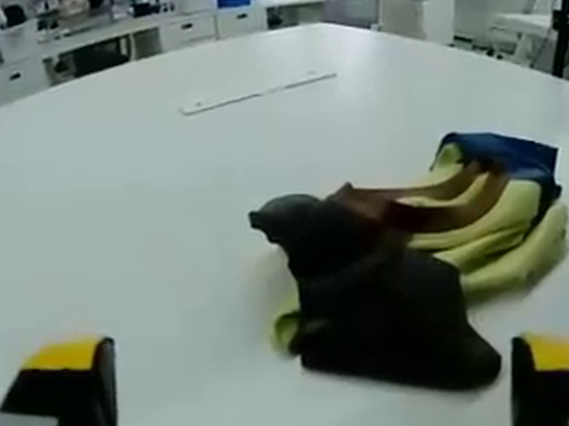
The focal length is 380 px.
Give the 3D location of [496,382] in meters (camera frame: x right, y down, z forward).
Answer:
(0.119, 0.100, 0.174)

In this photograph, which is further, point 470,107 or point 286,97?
point 286,97

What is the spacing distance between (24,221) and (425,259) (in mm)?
401

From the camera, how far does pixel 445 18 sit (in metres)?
4.04

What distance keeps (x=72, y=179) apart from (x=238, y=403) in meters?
0.36

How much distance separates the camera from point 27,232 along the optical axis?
1.082 feet

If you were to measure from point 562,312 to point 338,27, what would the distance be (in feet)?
3.95

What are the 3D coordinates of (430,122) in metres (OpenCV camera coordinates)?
(0.195, -0.120, 0.464)

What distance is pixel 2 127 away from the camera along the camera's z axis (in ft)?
2.18

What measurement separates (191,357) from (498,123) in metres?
0.47

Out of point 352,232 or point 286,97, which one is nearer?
point 352,232

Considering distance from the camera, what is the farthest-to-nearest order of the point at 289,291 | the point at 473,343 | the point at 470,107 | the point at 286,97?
the point at 286,97, the point at 470,107, the point at 289,291, the point at 473,343

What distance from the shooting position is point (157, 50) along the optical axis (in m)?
2.27

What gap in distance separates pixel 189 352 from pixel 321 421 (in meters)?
0.09

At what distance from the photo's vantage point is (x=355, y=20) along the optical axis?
2627mm

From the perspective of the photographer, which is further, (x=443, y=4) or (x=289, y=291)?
(x=443, y=4)

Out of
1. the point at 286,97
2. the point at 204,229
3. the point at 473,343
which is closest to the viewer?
the point at 473,343

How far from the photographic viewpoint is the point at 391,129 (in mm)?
455

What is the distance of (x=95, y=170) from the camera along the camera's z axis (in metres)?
0.43

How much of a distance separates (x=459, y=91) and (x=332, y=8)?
2.49 m

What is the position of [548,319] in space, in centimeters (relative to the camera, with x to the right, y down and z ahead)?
(17.4, 7.6, 19.8)

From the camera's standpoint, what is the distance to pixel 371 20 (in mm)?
2605

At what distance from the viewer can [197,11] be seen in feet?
7.58
